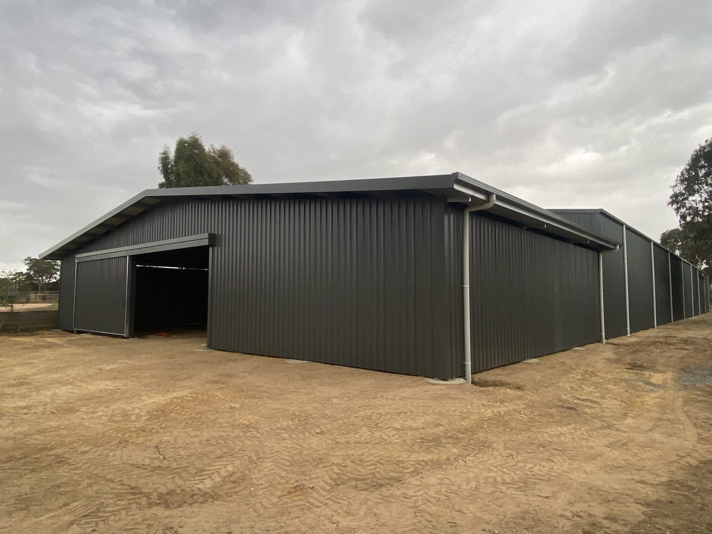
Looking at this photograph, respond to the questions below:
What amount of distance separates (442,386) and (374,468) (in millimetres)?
3066

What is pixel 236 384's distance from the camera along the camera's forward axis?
21.4 feet

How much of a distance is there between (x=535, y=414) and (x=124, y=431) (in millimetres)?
4678

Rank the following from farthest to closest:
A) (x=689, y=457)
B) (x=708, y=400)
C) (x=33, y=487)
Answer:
(x=708, y=400), (x=689, y=457), (x=33, y=487)

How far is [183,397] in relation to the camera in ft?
18.9

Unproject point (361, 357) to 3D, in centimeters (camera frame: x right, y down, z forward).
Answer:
(10, 168, 767)

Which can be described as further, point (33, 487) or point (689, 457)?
point (689, 457)

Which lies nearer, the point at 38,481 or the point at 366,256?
the point at 38,481

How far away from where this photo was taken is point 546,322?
1004 cm

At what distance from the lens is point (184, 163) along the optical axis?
3177 cm

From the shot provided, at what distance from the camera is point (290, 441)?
4020mm

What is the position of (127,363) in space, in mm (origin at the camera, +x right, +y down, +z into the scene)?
(-4831, 2046, 8719)

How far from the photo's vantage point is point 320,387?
6.27 m

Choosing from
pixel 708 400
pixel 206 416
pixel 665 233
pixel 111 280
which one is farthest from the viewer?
pixel 665 233

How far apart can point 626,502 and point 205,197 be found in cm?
1046

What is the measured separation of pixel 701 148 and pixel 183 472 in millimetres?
35693

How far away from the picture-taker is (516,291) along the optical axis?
8.84m

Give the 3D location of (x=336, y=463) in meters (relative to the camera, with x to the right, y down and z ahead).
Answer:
(-0.16, 1.67, 3.51)

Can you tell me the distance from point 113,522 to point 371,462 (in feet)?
6.28

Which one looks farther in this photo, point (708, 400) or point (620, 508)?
point (708, 400)

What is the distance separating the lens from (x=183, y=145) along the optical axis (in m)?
32.0

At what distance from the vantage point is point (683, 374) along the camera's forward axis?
7.94 m

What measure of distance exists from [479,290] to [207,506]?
5940mm
